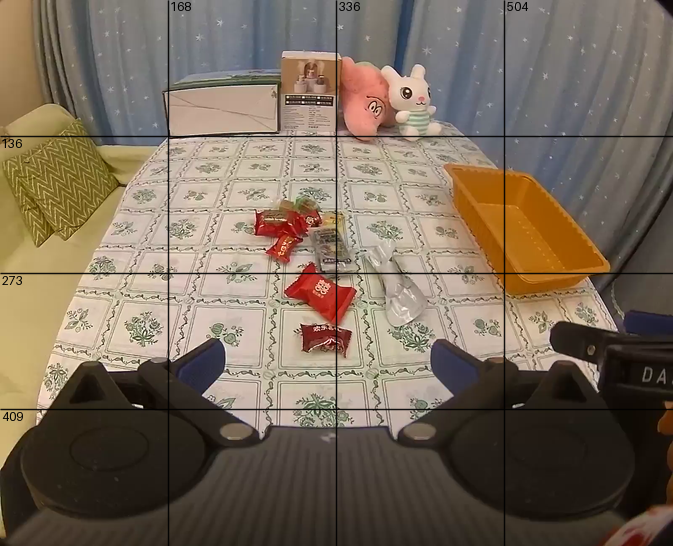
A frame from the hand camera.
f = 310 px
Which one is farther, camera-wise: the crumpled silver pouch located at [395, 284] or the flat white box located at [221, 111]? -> flat white box
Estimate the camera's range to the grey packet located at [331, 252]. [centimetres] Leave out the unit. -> 38.9
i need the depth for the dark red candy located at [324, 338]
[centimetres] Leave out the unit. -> 31.0
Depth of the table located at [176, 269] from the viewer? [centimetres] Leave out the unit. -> 37.7
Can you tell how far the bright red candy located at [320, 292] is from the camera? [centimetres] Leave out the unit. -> 34.1
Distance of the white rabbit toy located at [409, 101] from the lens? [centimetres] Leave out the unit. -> 63.7
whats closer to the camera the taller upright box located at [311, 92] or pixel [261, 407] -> pixel [261, 407]
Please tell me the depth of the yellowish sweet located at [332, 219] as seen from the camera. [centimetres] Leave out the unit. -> 45.2
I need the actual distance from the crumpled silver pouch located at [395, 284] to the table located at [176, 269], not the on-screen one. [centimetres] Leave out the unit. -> 27.7
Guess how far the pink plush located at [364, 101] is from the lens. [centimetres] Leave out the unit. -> 66.5
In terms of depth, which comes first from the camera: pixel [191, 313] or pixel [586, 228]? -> pixel [191, 313]
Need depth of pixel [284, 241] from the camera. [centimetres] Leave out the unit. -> 40.1
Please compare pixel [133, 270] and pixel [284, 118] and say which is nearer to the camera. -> pixel [133, 270]
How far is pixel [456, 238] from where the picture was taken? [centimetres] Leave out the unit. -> 46.0
